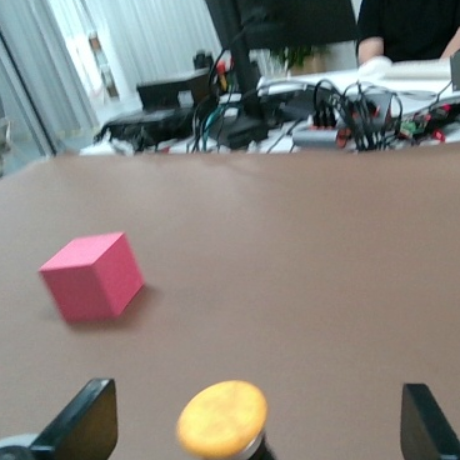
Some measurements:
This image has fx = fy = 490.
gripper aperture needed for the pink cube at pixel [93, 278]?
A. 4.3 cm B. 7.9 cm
B

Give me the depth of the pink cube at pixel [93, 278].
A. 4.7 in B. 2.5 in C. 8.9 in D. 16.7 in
D

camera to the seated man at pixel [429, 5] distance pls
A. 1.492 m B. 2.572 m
A

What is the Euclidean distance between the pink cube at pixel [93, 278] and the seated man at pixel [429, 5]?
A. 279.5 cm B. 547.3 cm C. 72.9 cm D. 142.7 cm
D

